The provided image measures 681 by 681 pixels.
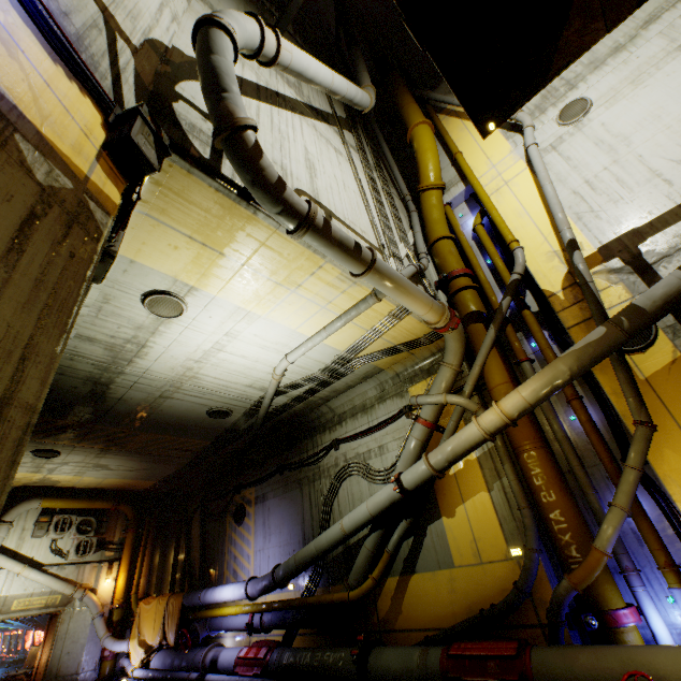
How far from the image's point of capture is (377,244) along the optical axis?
855 centimetres

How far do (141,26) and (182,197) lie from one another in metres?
2.41

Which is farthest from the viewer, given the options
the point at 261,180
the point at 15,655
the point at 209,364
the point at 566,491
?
the point at 15,655

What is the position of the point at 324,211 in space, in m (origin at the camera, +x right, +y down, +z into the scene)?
(-0.33, -2.72, 7.21)

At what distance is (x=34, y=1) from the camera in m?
2.93

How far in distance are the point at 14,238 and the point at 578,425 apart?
921 cm

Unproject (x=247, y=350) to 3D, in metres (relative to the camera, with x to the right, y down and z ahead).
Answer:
(-2.38, 0.25, 8.81)

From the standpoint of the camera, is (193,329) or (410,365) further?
(410,365)

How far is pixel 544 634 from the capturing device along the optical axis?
6294 mm

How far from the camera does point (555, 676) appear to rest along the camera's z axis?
5.09 m

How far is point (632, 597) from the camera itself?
5.98m

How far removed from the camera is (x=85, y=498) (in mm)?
15900

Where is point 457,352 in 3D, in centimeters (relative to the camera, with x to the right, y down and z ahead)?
(291, 30, 859)

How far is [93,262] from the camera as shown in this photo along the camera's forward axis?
3097 mm

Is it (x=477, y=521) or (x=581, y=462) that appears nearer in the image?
(x=581, y=462)

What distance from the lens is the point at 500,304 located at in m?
8.60

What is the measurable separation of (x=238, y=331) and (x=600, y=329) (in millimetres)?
7346

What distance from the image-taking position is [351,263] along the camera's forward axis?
19.8 ft

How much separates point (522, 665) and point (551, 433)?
165 inches

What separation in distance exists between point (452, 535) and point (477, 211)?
946 cm

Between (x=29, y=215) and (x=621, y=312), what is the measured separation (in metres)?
8.10

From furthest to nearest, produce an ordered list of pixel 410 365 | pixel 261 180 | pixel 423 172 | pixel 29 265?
pixel 423 172, pixel 410 365, pixel 261 180, pixel 29 265

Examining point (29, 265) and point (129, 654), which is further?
point (129, 654)
